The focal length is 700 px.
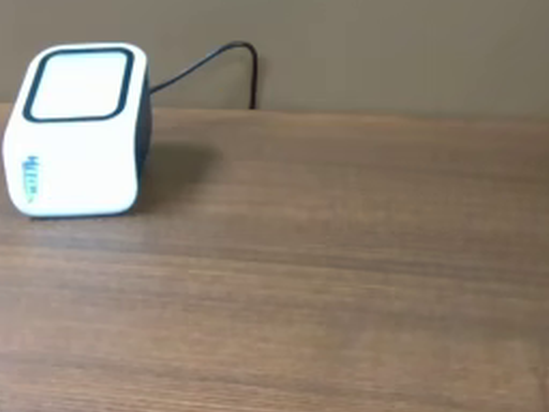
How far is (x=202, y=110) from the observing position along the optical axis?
0.653 meters

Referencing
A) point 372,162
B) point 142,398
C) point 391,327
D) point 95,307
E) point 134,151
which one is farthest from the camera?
point 372,162

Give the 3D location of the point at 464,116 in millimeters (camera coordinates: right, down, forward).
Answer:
(170, -79, 607)

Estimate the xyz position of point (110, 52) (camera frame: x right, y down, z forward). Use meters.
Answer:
(-0.124, -0.117, 0.529)

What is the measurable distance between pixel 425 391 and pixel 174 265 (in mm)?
177

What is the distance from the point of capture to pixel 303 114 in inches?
24.71

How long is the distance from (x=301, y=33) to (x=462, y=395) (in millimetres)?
360

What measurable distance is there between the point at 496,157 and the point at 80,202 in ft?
1.033

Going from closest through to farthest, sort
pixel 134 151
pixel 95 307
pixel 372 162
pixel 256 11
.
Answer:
1. pixel 95 307
2. pixel 134 151
3. pixel 372 162
4. pixel 256 11

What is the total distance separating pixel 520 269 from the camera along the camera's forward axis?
41.9 cm

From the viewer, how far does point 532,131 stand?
0.576 metres

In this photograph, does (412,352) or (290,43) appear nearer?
(412,352)

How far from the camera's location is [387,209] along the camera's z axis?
0.484 m

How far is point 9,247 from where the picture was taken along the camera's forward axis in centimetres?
46.9

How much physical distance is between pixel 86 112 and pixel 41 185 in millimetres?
57

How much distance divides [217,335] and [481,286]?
0.507 feet

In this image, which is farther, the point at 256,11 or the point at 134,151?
the point at 256,11

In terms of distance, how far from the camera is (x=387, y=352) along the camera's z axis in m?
0.366

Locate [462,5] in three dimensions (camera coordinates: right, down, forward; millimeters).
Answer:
(157, -167, 558)

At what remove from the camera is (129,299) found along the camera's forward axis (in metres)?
0.417

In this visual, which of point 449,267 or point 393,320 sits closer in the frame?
point 393,320

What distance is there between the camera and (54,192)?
48.2cm

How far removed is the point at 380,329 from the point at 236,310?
0.266ft
